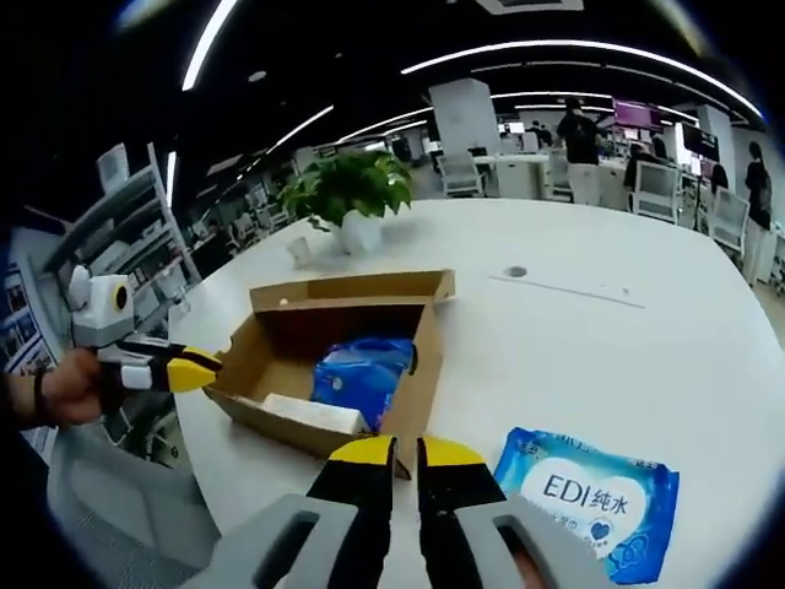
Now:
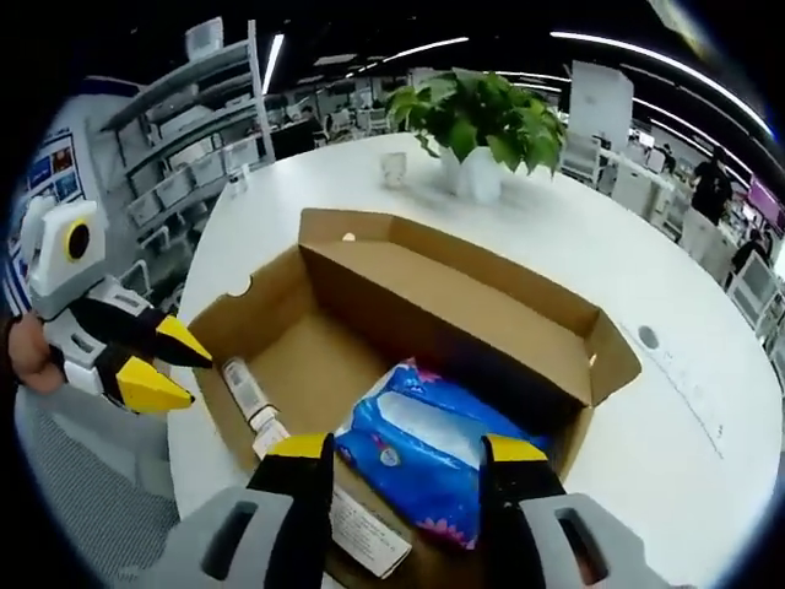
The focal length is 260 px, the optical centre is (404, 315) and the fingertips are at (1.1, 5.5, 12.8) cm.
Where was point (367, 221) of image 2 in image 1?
[292, 288]
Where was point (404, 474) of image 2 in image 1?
[348, 387]
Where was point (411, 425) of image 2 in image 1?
[343, 360]
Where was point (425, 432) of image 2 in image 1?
[351, 359]
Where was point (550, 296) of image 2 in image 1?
[418, 280]
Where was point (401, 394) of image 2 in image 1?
[336, 351]
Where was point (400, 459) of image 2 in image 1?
[342, 381]
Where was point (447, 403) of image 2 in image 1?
[360, 345]
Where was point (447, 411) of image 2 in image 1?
[361, 348]
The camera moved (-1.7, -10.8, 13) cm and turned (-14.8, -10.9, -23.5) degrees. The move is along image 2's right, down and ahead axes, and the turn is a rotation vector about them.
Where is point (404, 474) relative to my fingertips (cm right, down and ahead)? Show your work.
Match in image 1: (348, 387)
Lens distortion: too large to triangulate
Depth ~ 13.7 cm
Right of the camera ~ 0.0 cm
Down from the camera ~ 9.7 cm
Offset = (right, down, depth) - fingertips = (0.0, 9.7, 13.7) - (1.1, 5.5, 12.8) = (-1.1, 4.2, 0.9) cm
Between the fingers? no
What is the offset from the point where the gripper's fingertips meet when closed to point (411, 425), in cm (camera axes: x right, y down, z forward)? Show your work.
Match in image 1: (343, 360)
Lens distortion: small
Without the rotation = (343, 360) rotated by (14.8, 10.9, 23.5) degrees = (394, 276)
Disparity in y = 276 - 425 = -149 px
Pixels from centre = 276 - 315 = -39 px
Depth = (focal length * move down - pixels from centre * move ahead) / disparity = (260 * (-10.8) - (-39) * 13) / (-149) = (-2808 - (-507)) / (-149) = -2301 / (-149) = 15.4 cm
Right of the camera ~ 0.4 cm
Down from the camera ~ 7.0 cm
Offset = (right, down, depth) - fingertips = (0.4, 7.0, 15.4) - (1.1, 5.5, 12.8) = (-0.7, 1.5, 2.6) cm
Between the fingers? no
